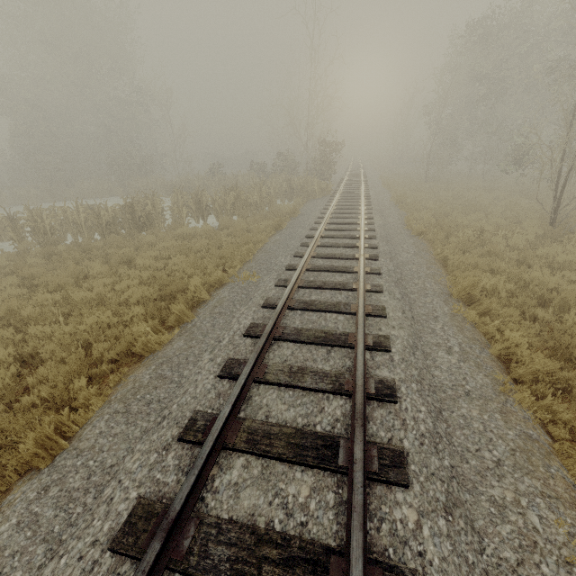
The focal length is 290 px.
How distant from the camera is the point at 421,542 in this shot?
240cm

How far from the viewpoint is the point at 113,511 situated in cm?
271

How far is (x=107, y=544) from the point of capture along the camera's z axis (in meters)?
2.47

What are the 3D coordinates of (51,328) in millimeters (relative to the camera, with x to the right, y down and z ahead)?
(-5076, 860, 6188)

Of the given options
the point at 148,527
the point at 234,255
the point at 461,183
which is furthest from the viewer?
the point at 461,183

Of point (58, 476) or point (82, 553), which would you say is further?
point (58, 476)

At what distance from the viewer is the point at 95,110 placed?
3150 cm

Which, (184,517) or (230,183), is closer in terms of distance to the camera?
(184,517)

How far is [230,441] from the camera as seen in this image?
323 cm

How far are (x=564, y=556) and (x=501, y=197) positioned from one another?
19794mm

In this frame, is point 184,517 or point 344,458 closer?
point 184,517

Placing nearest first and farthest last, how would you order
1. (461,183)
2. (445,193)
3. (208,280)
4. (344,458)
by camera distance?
(344,458) → (208,280) → (445,193) → (461,183)

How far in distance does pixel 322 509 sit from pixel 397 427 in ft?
4.19

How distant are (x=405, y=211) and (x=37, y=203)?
31079 mm

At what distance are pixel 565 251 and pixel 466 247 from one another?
2563mm

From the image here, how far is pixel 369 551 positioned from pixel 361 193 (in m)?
18.9

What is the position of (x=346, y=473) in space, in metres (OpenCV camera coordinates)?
(0.58, 1.87, 2.89)

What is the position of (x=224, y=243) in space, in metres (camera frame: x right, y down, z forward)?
(-2.55, -1.79, 11.59)

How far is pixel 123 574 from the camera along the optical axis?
2.29 meters

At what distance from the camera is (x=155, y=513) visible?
2.62m

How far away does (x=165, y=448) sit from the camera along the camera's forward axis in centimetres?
326

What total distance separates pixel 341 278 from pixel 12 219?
1514 cm

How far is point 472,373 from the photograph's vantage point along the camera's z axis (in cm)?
431
